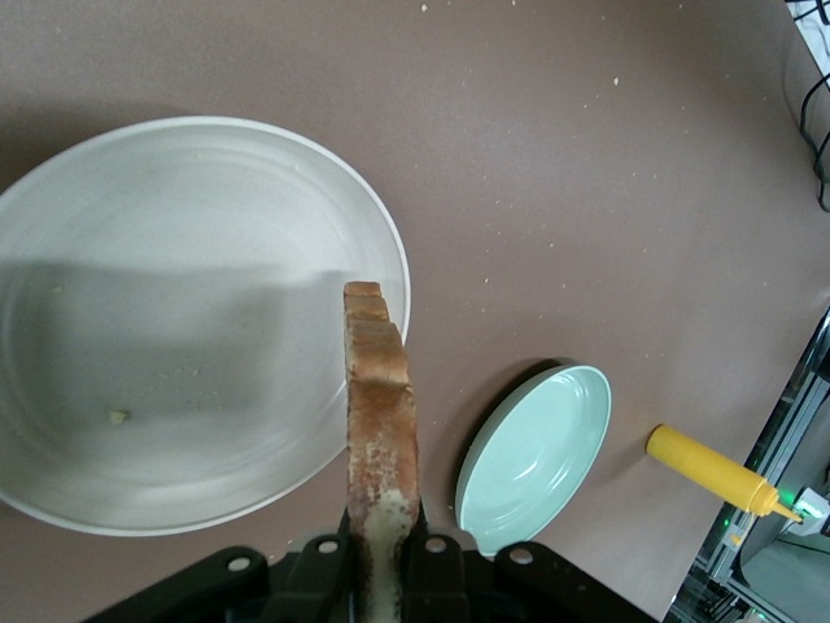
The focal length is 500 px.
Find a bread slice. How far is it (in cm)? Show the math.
Pixel: (384, 499)
Edges: (349, 452), (417, 451)
Apparent size = √((417 − 349)² + (452 − 451)²) = 68 px
Physical size ≈ 1.6 cm
Depth = focal length × physical size ÷ apparent size = 500 × 1.6 ÷ 68 = 11.8 cm
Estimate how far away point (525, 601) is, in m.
0.099
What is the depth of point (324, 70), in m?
0.239
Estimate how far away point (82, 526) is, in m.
0.222
